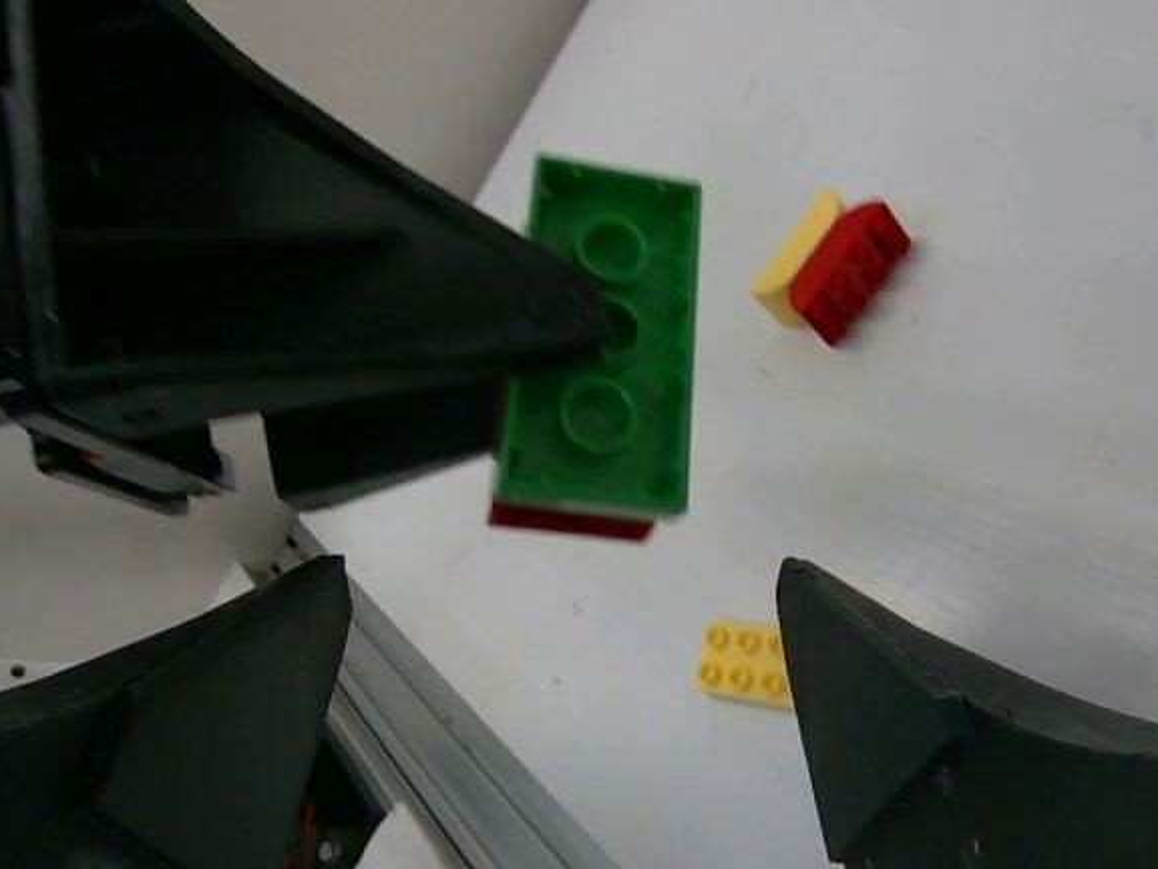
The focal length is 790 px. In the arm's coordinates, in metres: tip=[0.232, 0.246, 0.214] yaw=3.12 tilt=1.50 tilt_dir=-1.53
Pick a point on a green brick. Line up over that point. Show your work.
Green brick: pixel (598, 431)
Where the gripper would land: (967, 776)
Gap right in the image ~ 0.025 m (as if seen from straight overhead; perspective puts the point's pixel left of the landing spot)
Gap up in the image ~ 0.013 m
Image right, in the arm's axes = (cos(yaw), sin(yaw)) = (cos(3.12), sin(3.12)) = (-1.000, 0.022)
Image up, in the arm's axes = (-sin(yaw), cos(yaw)) = (-0.022, -1.000)
Move = gap right * image right + gap up * image up = 0.025 * (-1.000, 0.022) + 0.013 * (-0.022, -1.000) = (-0.025, -0.012) m
Goal = tip + move = (0.232, 0.246) + (-0.025, -0.012) = (0.207, 0.234) m
Distance to move = sqrt((-0.025)**2 + (-0.012)**2) = 0.028 m
Lined up already (within 0.02 m)? 0.028 >= 0.02, so no
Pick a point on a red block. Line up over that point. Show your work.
Red block: pixel (857, 256)
Where the gripper would land: (967, 776)
Gap right in the image ~ 0.020 m (as if seen from straight overhead; perspective puts the point's pixel left of the landing spot)
Gap up in the image ~ 0.221 m
Image right, in the arm's axes = (cos(yaw), sin(yaw)) = (cos(3.12), sin(3.12)) = (-1.000, 0.022)
Image up, in the arm's axes = (-sin(yaw), cos(yaw)) = (-0.022, -1.000)
Move = gap right * image right + gap up * image up = 0.020 * (-1.000, 0.022) + 0.221 * (-0.022, -1.000) = (-0.025, -0.221) m
Goal = tip + move = (0.232, 0.246) + (-0.025, -0.221) = (0.207, 0.025) m
Distance to move = sqrt((-0.025)**2 + (-0.221)**2) = 0.222 m
Lined up already (within 0.02 m)? 0.222 >= 0.02, so no
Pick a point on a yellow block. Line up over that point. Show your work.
Yellow block: pixel (770, 286)
Where the gripper would land: (967, 776)
Gap right in the image ~ -0.021 m
Gap up in the image ~ 0.227 m
Image right, in the arm's axes = (cos(yaw), sin(yaw)) = (cos(3.12), sin(3.12)) = (-1.000, 0.022)
Image up, in the arm's axes = (-sin(yaw), cos(yaw)) = (-0.022, -1.000)
Move = gap right * image right + gap up * image up = -0.021 * (-1.000, 0.022) + 0.227 * (-0.022, -1.000) = (0.016, -0.227) m
Goal = tip + move = (0.232, 0.246) + (0.016, -0.227) = (0.248, 0.019) m
Distance to move = sqrt(0.016**2 + (-0.227)**2) = 0.228 m
Lined up already (within 0.02 m)? 0.228 >= 0.02, so no
